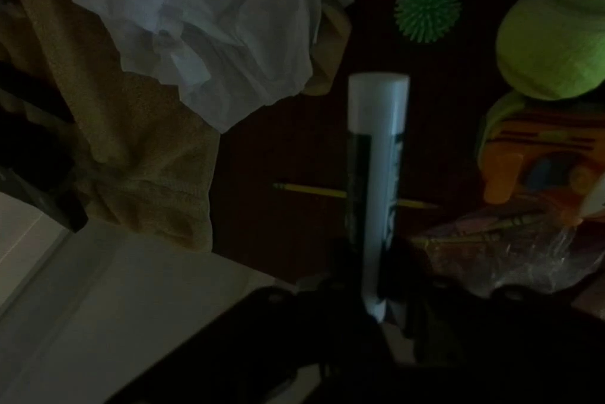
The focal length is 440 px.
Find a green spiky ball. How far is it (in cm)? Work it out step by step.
Pixel: (427, 15)
Edges: (394, 17), (458, 17)
Size in pixels = 458 - 394 = 64 px
Real size ≈ 3.9 cm
Depth = focal length · real size / size in pixels = 440 · 3.9 / 64 = 26.8 cm
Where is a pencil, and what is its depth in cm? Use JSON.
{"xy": [310, 189], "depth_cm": 46.1}
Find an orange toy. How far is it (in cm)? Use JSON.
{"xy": [578, 164], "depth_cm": 27.5}
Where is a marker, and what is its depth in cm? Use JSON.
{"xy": [378, 140], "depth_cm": 13.6}
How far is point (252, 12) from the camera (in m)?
0.313
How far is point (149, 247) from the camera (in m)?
2.085
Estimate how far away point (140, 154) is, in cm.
51.1
